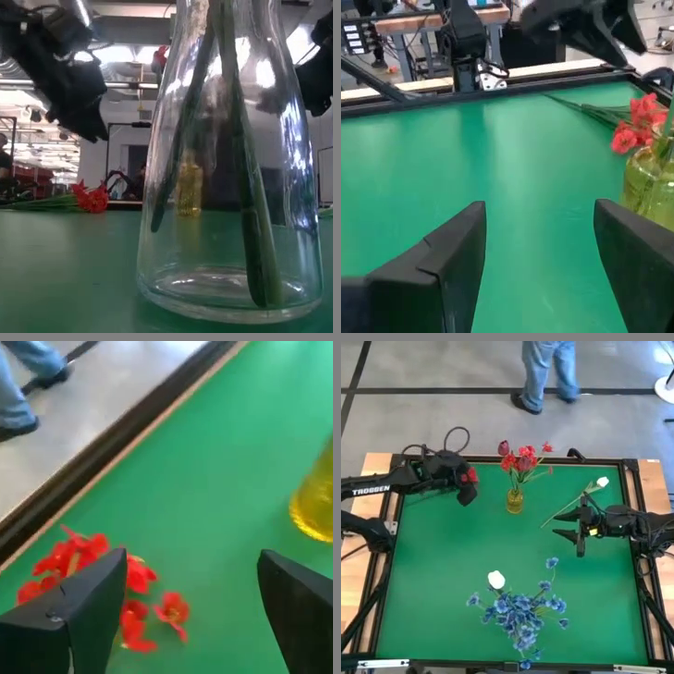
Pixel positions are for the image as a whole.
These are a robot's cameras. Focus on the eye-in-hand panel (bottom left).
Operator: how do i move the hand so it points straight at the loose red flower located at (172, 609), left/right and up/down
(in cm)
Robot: 0.6 centimeters to the left, then 10.4 centimeters down.
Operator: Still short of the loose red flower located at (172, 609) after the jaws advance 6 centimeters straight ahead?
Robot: Yes.
